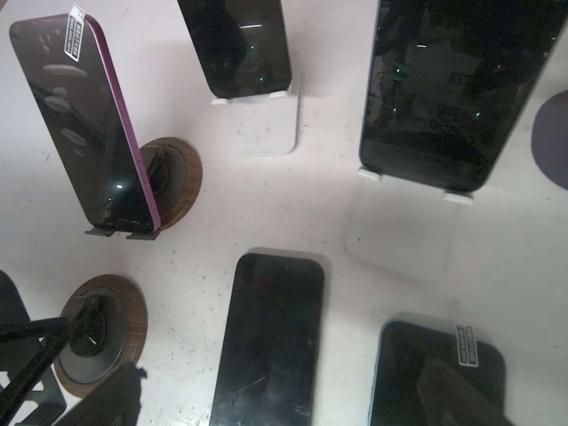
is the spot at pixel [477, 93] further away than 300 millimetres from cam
No

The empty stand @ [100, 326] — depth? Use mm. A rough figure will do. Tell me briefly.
Looks like 246 millimetres.

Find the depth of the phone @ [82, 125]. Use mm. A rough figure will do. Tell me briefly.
208 millimetres.

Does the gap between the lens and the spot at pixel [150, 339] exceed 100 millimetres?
Yes

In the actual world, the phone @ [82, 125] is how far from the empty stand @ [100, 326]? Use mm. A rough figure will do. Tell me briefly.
It comes to 154 millimetres.

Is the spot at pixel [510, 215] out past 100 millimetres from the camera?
Yes

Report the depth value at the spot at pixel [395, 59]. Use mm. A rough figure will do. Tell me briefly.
Roughly 142 millimetres.

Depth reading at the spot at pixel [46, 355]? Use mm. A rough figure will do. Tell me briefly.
179 millimetres, roughly.

